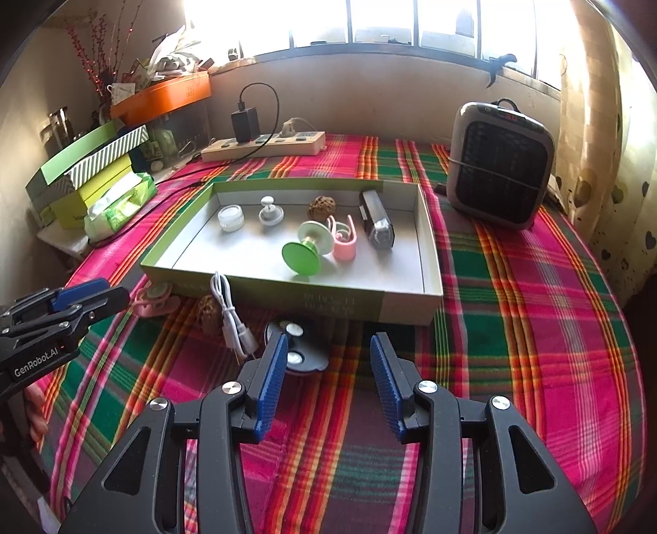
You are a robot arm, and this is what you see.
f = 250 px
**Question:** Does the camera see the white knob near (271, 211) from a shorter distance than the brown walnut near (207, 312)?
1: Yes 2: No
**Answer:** 2: No

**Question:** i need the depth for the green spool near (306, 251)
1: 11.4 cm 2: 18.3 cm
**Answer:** 2: 18.3 cm

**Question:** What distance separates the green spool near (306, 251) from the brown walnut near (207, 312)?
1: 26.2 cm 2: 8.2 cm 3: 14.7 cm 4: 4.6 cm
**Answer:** 2: 8.2 cm

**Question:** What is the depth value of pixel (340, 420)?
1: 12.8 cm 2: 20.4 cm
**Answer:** 1: 12.8 cm

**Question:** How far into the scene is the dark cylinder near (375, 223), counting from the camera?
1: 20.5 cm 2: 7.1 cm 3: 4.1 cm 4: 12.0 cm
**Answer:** 1: 20.5 cm

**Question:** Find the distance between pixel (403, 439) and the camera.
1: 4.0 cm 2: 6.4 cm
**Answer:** 2: 6.4 cm

